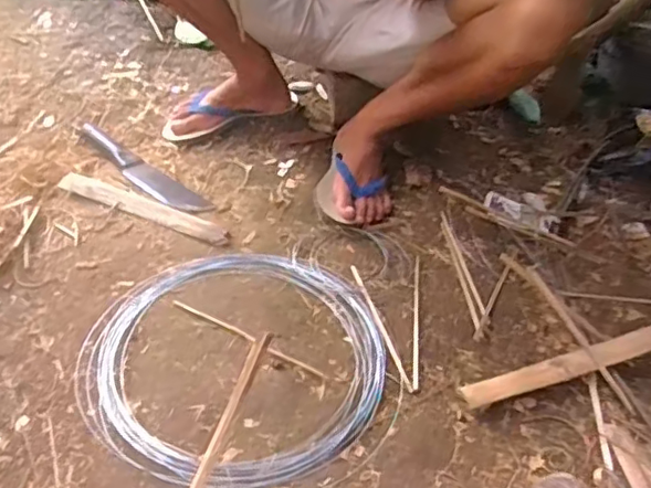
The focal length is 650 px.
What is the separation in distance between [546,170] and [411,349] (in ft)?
1.774

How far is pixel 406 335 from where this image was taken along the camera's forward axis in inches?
35.36

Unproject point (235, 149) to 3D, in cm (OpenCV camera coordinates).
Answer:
(-16.0, -16.9, 115.9)

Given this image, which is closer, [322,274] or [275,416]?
[275,416]

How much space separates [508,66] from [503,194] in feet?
1.161

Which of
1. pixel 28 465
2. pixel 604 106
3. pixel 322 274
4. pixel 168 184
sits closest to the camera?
pixel 28 465

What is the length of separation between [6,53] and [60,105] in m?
0.221

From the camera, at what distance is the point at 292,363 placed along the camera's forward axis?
849mm

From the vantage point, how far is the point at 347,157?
1062 mm

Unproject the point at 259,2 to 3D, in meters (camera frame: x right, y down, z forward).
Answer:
(-0.103, -0.373, 1.002)

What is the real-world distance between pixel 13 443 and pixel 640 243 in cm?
97.8

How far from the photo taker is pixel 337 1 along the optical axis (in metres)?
1.018

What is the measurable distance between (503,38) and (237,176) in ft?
1.674

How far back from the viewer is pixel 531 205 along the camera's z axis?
3.622 feet

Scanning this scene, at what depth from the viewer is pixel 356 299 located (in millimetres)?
933

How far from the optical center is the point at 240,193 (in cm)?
109.0

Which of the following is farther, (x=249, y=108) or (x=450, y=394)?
(x=249, y=108)

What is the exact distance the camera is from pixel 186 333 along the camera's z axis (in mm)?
875

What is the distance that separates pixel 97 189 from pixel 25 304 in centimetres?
23.1

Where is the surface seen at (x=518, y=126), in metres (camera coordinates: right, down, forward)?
(0.391, -0.238, 1.311)

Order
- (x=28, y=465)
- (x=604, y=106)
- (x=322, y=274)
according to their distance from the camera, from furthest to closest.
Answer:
(x=604, y=106) → (x=322, y=274) → (x=28, y=465)

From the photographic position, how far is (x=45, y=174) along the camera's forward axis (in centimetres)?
109.2
